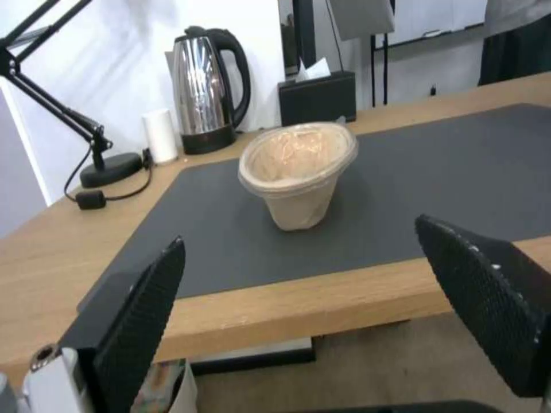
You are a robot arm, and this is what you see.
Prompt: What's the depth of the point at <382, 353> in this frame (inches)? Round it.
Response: 49 in

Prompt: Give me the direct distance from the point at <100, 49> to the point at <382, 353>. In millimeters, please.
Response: 1368 mm

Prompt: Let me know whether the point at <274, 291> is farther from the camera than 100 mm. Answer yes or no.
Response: yes

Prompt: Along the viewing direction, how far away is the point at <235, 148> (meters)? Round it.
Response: 0.76 m

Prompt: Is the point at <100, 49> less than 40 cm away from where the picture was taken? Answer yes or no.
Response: no

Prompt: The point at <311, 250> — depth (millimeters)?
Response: 314 mm

